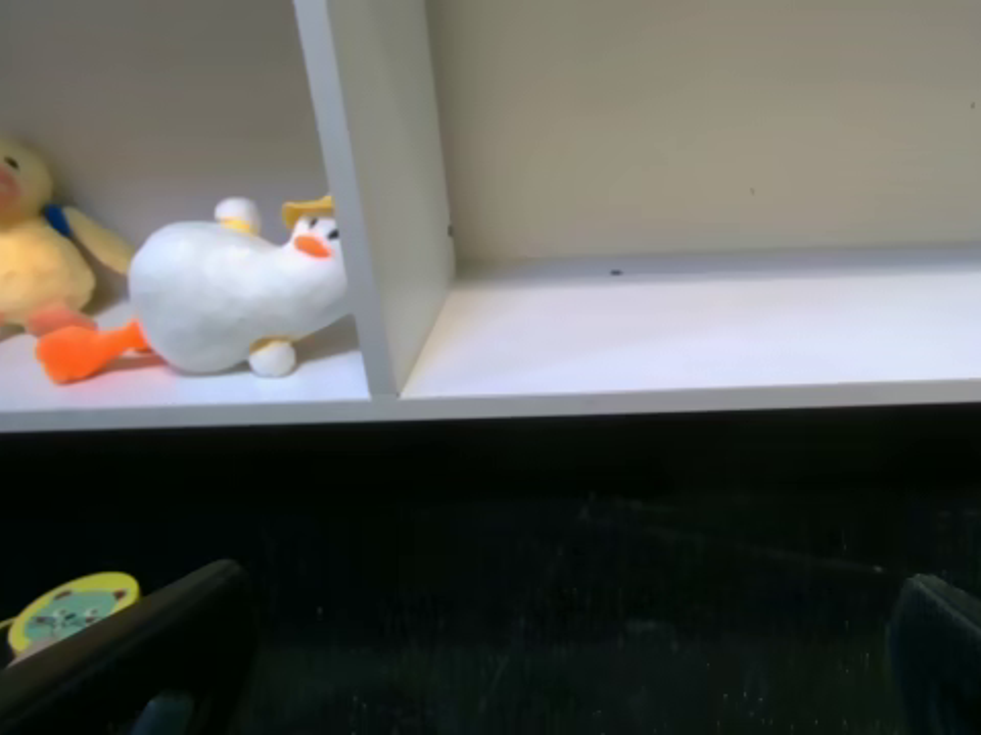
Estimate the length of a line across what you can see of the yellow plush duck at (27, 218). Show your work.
Actual size: about 10.6 cm
Opposite edges: (27, 150), (27, 329)
Apparent size = 329 - 150 = 179 px
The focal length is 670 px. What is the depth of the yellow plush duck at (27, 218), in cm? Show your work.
Depth = focal length * actual size / apparent size = 670 * 10.6 / 179 = 39.7 cm
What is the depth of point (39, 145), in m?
0.41
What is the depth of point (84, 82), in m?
0.40
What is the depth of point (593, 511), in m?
0.37
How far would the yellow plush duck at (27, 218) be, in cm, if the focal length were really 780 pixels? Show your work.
Depth = focal length * actual size / apparent size = 780 * 10.6 / 179 = 46.2 cm
